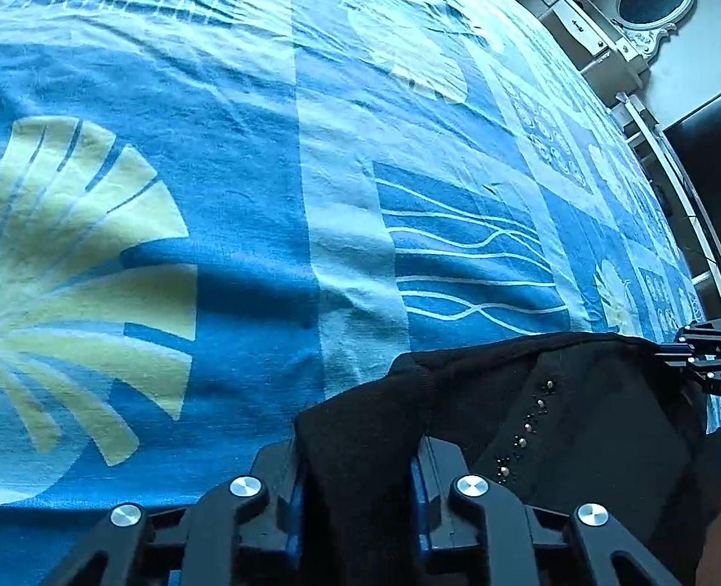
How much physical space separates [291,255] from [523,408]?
12.8 cm

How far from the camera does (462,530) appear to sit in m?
0.07

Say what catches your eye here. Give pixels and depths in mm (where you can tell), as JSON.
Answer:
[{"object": "blue patterned bedspread", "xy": [103, 218], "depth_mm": 112}, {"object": "oval mirror", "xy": [652, 2]}]

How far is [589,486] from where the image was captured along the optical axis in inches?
7.15

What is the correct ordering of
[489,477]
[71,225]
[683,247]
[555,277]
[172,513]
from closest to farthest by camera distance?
1. [172,513]
2. [71,225]
3. [489,477]
4. [555,277]
5. [683,247]

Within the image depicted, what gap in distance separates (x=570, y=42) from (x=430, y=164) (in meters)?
2.55

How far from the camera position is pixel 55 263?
0.10m

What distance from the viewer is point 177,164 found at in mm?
137

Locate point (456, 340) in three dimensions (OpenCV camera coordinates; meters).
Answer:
(0.044, 0.021, 0.179)

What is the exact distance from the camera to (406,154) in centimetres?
21.9

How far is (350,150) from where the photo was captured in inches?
7.63

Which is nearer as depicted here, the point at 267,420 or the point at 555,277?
the point at 267,420

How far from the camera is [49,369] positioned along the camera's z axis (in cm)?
8.7

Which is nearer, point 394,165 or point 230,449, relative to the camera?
point 230,449

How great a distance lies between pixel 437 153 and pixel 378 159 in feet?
0.18

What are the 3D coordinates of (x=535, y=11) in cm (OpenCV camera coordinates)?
(121.0, -197.6, 205.9)

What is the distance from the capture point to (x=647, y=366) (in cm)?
28.9

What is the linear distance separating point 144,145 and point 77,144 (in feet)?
0.09
